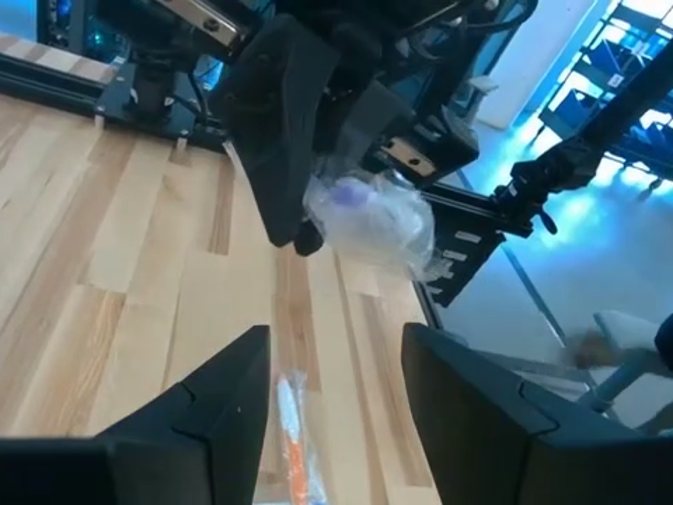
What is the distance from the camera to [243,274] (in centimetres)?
46.5

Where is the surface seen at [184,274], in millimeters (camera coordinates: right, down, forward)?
(-148, 21, 432)

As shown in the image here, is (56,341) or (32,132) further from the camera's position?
(32,132)

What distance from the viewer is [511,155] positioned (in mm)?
3919

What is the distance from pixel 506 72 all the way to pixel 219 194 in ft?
13.13

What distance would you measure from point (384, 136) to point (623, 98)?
1.981 feet

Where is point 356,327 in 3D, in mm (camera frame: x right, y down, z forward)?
(20, 77, 471)

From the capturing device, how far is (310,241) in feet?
0.55

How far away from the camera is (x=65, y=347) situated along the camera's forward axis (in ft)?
1.07

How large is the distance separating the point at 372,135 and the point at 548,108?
4.72 meters

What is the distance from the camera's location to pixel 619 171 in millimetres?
4803

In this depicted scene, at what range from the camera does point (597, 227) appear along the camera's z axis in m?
3.43

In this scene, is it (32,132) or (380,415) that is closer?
(380,415)

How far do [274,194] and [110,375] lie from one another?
24.0 centimetres

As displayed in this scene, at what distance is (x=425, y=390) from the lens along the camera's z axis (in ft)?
0.30

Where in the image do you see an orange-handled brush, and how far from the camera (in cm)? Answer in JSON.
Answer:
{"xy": [293, 435], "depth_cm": 34.8}

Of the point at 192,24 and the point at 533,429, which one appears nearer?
the point at 533,429

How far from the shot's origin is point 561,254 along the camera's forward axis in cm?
285.1
